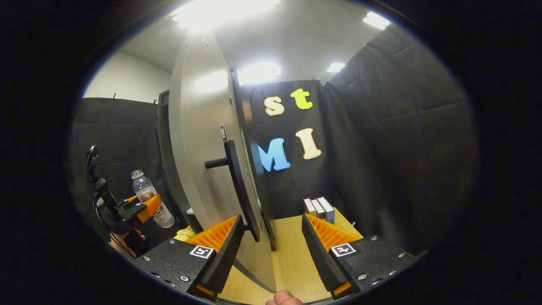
Input: Need the farther of pixel (x=291, y=176) and pixel (x=265, y=70) from the camera.
Output: Pixel (x=265, y=70).
Input: Need the farther of pixel (x=307, y=127) and pixel (x=381, y=197) from the camera.
Output: Pixel (x=307, y=127).
Input: Need the farther of pixel (x=328, y=94) and pixel (x=358, y=148) from the camera.
Output: Pixel (x=328, y=94).
Input: What is the distance between the camera and pixel (x=278, y=61)? Roughly is fine.
Output: 193 cm.
Input: What distance is there between pixel (x=328, y=94) and pixel (x=291, y=176)? Roughly is fine.
Output: 90 cm.
